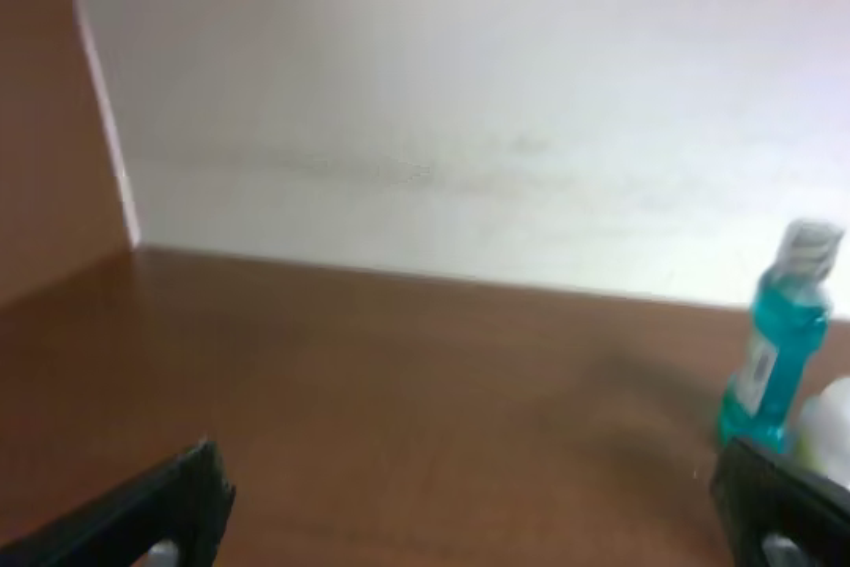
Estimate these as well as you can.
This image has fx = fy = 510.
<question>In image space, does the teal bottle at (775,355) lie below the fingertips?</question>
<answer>no</answer>
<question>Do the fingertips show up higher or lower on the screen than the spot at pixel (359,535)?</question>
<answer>higher</answer>
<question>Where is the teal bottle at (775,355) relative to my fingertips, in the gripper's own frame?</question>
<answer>20.4 centimetres right, then 12.3 centimetres down, then 21.9 centimetres forward</answer>
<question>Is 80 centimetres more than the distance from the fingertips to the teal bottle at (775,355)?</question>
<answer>yes</answer>
